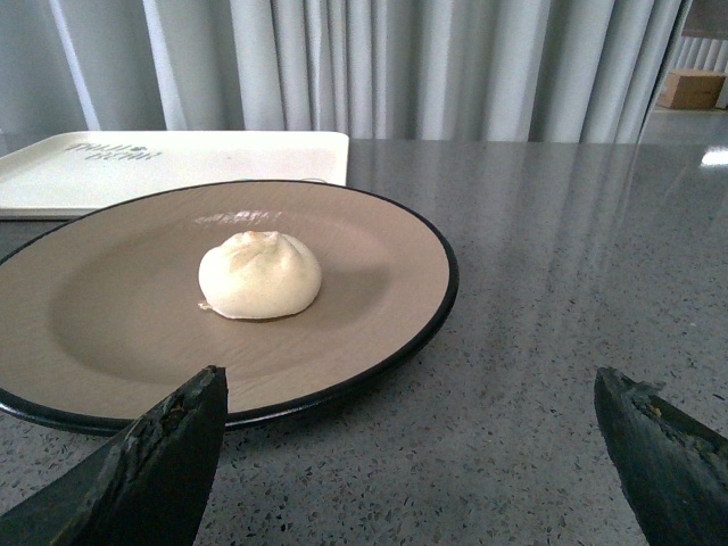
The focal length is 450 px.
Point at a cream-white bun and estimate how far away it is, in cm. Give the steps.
Location: (262, 275)
Opposite edges: (198, 275), (321, 275)
Span in the image = 321 - 198 = 123 px
Physical span ~ 5.9 cm
Distance from the camera = focal length * physical span / span in the image = 450 * 5.9 / 123 = 21.6 cm
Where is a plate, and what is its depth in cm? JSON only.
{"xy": [105, 327], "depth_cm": 21.9}
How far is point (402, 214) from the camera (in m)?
0.28
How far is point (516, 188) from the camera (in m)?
0.47
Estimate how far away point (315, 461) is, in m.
0.18
